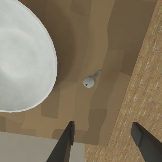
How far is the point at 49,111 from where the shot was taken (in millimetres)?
209

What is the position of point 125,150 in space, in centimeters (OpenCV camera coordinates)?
(57.0, 88.4, 127.8)

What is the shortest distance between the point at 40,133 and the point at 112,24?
257 millimetres

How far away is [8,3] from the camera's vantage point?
127 millimetres

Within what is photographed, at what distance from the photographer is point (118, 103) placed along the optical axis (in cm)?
19.8

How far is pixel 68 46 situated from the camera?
0.556 ft

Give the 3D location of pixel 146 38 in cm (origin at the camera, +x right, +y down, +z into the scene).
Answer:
(58.3, -37.7, 87.2)

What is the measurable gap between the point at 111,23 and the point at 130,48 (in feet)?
0.168

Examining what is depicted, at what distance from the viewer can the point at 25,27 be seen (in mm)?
153

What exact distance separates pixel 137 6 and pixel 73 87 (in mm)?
164

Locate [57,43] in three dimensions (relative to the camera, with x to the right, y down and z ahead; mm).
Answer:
(-39, -62, 169)

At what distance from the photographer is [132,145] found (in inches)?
49.30

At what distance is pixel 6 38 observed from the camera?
0.166m

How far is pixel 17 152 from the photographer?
1.710 feet

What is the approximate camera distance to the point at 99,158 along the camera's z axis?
4.388 feet

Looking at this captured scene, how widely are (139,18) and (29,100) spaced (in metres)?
0.219
